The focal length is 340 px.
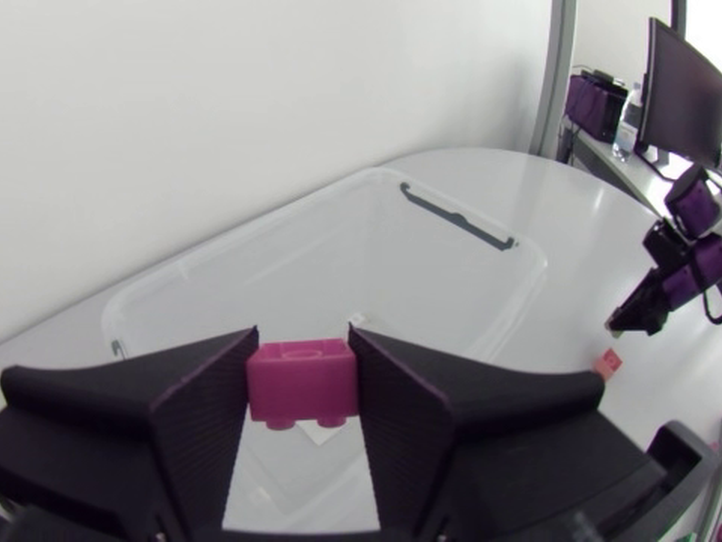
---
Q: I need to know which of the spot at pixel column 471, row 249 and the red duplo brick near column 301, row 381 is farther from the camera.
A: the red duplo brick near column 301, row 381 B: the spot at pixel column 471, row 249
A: B
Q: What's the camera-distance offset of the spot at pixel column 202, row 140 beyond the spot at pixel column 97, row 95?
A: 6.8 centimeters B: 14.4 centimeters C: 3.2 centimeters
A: B
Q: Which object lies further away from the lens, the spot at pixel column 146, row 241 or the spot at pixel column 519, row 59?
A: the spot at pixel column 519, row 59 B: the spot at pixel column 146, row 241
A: A
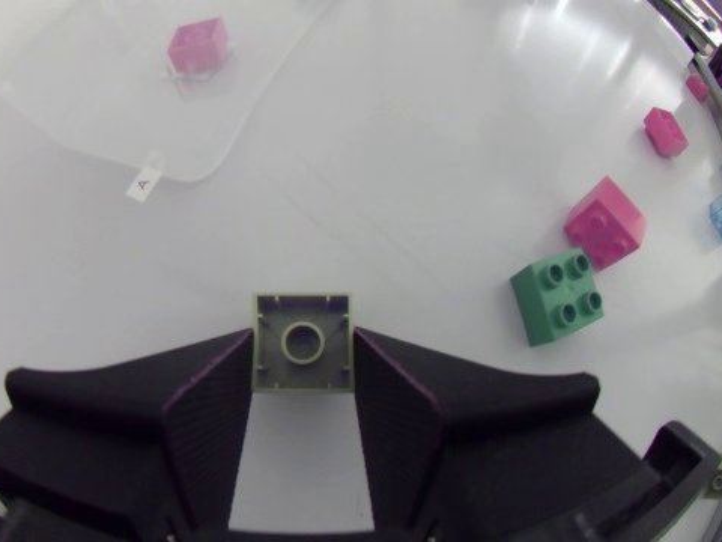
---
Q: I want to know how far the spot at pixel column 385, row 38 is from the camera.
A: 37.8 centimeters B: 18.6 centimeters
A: B
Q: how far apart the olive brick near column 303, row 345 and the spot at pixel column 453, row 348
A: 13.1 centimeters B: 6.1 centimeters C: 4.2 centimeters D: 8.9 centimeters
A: B
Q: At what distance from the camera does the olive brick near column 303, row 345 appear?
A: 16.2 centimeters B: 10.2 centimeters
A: B
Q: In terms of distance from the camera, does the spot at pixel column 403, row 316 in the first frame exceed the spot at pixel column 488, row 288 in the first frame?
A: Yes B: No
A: A
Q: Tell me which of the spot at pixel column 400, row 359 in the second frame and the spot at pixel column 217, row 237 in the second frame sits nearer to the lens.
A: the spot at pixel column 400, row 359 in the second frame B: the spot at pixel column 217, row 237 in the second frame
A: A
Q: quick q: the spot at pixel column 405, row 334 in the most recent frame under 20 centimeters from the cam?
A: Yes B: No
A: A
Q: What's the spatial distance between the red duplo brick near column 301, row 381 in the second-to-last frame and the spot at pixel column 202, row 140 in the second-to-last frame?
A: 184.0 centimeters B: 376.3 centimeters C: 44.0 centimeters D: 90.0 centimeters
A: C
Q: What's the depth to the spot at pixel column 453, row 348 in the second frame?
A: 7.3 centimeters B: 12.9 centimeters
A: B
